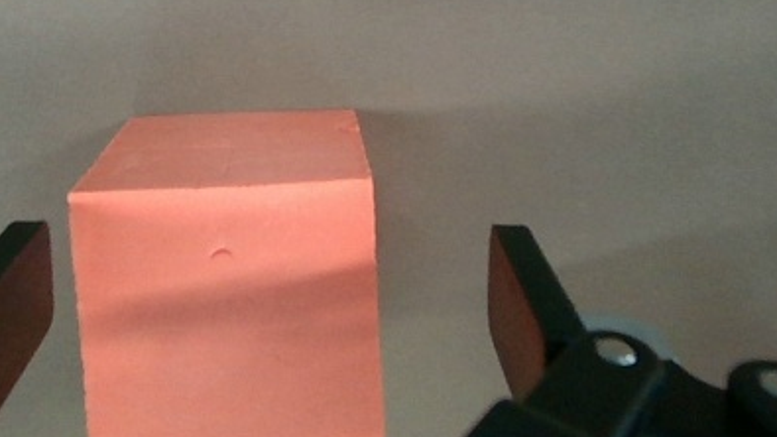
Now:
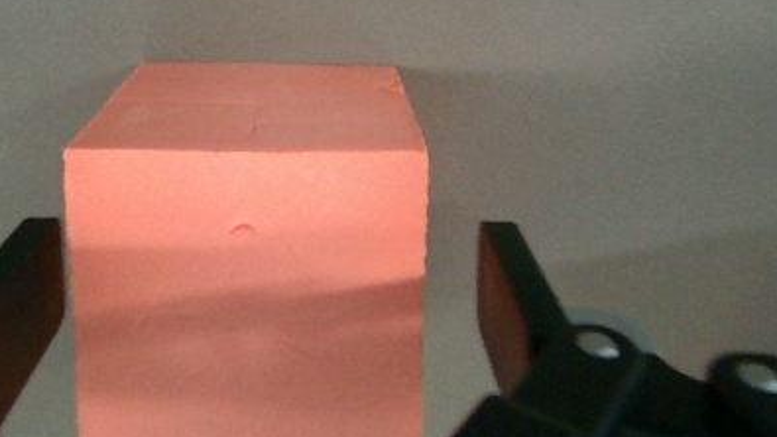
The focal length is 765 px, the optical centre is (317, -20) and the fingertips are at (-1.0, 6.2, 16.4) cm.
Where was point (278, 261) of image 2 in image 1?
[251, 280]
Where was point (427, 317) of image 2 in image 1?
[383, 326]
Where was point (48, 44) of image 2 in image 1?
[48, 104]
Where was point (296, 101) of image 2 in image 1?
[265, 143]
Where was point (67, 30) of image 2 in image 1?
[65, 91]
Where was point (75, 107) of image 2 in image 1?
[74, 159]
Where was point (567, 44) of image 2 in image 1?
[502, 80]
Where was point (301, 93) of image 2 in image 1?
[270, 136]
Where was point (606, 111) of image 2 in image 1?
[541, 137]
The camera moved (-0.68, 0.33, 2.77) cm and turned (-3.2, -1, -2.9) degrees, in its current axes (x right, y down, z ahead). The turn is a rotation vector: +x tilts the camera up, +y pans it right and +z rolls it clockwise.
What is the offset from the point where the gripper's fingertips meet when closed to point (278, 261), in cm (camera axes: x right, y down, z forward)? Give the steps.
In image 1: (251, 280)
Lens distortion: small
With the camera's turn undone = (251, 280) rotated by (3.2, 1, 2.9) degrees = (252, 228)
Parallax in y = 228 − 261 = -33 px
Pixels from centre = 228 − (-20) = 248 px
Depth = (focal length × move down − pixels from centre × move ahead) / parallax = (765 × 0.33 − 248 × 2.77) / (-33) = (252.45 − 686.96) / (-33) = -434.51 / (-33) = 13.2 cm
Right of the camera = (x − centre x) × depth / focal length = (278 − 317) × 13.2 / 765 = -0.7 cm
Down from the camera = (y − centre y) × depth / focal length = (261 − (-20)) × 13.2 / 765 = 4.8 cm
Offset = (right, down, depth) − fingertips = (-0.7, 4.8, 13.2) − (-1.0, 6.2, 16.4) = (0.3, -1.4, -3.2) cm
If I closed now, would that point be between the fingertips? maybe
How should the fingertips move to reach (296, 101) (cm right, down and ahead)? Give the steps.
In image 1: (265, 143)
Lens distortion: small
With the camera's turn undone = (265, 143) rotated by (3.2, 1, 2.9) degrees = (272, 96)
Parallax in x = 272 − 296 = -24 px
Pixels from centre = 272 − 317 = -45 px
Depth = (focal length × move right − pixels from centre × move ahead) / parallax = (765 × (-0.68) − (-45) × 2.77) / (-24) = (-520.2 − (-124.65)) / (-24) = -395.55 / (-24) = 16.5 cm
Right of the camera = (x − centre x) × depth / focal length = (296 − 317) × 16.5 / 765 = -0.5 cm
Down from the camera = (y − centre y) × depth / focal length = (101 − (-20)) × 16.5 / 765 = 2.6 cm
Offset = (right, down, depth) − fingertips = (-0.5, 2.6, 16.5) − (-1.0, 6.2, 16.4) = (0.5, -3.6, 0.1) cm
If I closed now, would that point be between the fingertips? no
